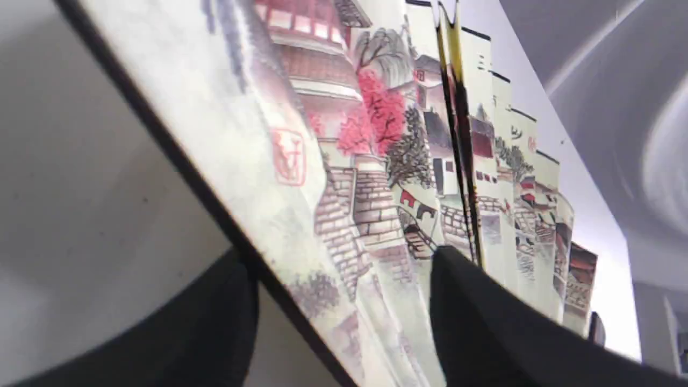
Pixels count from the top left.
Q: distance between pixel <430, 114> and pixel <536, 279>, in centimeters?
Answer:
Approximately 17.7 centimeters.
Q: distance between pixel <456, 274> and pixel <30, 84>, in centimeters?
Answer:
Approximately 10.7 centimeters.
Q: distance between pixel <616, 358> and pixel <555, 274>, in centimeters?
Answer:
Approximately 37.0 centimeters.
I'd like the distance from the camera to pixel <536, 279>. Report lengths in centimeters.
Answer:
Roughly 36.7 centimeters from the viewpoint.
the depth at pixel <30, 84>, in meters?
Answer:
Estimated at 0.116 meters.
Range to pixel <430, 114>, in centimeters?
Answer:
It's about 27.4 centimeters away.
